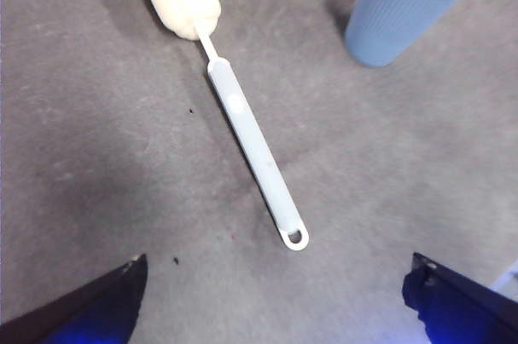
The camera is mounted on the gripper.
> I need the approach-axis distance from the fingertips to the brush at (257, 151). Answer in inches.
7.0 in.
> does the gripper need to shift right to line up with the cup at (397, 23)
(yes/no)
Yes.
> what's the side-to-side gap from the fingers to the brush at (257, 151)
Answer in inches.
0.7 in to the left.
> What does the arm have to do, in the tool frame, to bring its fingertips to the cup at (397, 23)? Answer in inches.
3.8 in to the right, 3.5 in up, 9.2 in forward.
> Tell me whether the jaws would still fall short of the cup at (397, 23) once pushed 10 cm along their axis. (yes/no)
Yes.
